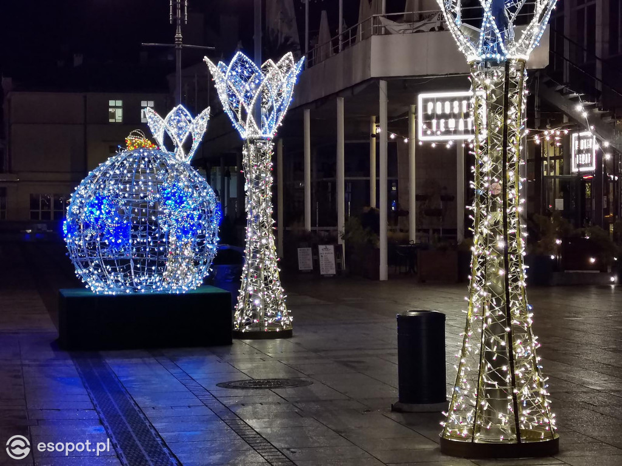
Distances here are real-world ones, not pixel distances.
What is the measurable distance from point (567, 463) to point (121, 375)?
18.2ft

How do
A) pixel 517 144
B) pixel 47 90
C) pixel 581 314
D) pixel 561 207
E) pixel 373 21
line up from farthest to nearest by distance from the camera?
1. pixel 47 90
2. pixel 561 207
3. pixel 373 21
4. pixel 581 314
5. pixel 517 144

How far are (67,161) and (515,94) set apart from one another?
7402 centimetres

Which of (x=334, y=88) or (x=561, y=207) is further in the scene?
(x=561, y=207)

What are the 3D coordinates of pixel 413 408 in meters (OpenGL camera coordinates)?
(0.90, -1.55, -8.98)

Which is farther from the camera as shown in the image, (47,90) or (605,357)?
(47,90)

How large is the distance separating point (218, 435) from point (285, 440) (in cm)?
56

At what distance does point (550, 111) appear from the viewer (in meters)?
28.1

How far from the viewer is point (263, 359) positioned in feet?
40.5

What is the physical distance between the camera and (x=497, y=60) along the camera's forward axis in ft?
24.3

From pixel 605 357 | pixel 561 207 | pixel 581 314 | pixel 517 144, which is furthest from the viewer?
pixel 561 207

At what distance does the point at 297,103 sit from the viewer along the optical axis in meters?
31.7

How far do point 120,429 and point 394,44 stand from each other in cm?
1750

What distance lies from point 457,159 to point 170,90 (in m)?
53.1

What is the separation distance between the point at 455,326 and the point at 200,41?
201 ft

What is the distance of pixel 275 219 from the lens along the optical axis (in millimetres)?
40250

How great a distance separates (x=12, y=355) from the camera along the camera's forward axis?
41.1 feet

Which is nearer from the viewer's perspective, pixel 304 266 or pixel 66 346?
pixel 66 346

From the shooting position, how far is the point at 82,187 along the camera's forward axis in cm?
1340

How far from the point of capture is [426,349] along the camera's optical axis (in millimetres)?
8867

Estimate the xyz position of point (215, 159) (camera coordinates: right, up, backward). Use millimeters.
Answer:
(-5163, 3983, -55125)

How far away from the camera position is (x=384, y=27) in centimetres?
2442

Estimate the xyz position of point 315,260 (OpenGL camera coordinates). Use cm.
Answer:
(13, -76, -2861)
